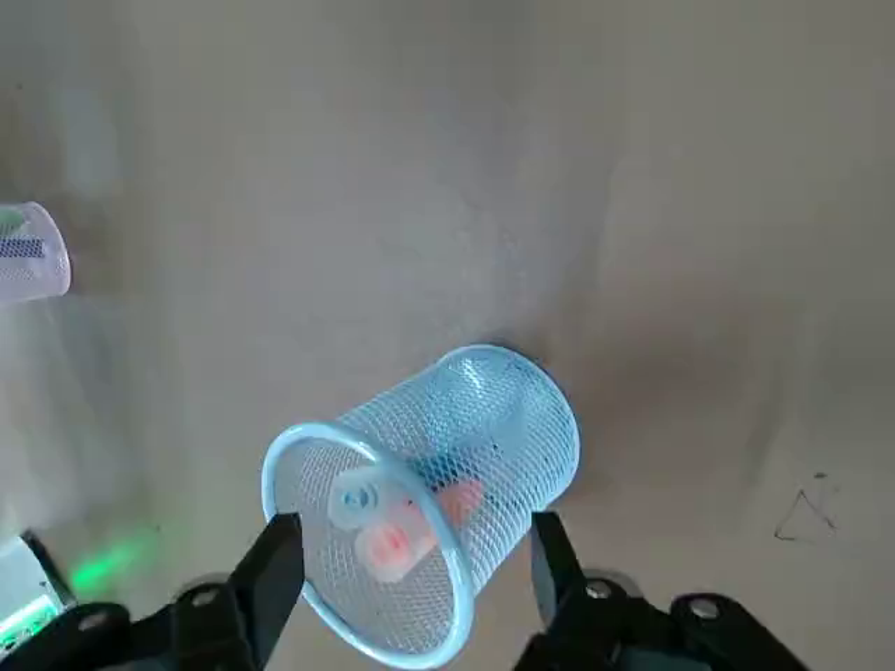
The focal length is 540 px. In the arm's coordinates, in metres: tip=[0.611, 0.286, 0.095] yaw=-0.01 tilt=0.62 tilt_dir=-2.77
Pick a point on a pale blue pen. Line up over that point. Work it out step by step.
Pale blue pen: at (357, 501)
Spot straight below the gripper: (419, 527)
Gap right in the image ≈ -0.013 m
Gap up in the image ≈ 0.011 m
Image right, in the arm's axes = (cos(yaw), sin(yaw)) = (cos(-0.01), sin(-0.01)) = (1.000, -0.010)
Image up, in the arm's axes = (-sin(yaw), cos(yaw)) = (0.010, 1.000)
Move = gap right × image right + gap up × image up = -0.013 × (1.000, -0.010) + 0.011 × (0.010, 1.000) = (-0.013, 0.011) m
Goal = tip + move = (0.611, 0.286) + (-0.013, 0.011) = (0.598, 0.297) m
Length of the move = √((-0.013)² + 0.011²) = 0.017 m
Lined up already (within 0.02 m)? 0.017 < 0.02, so yes
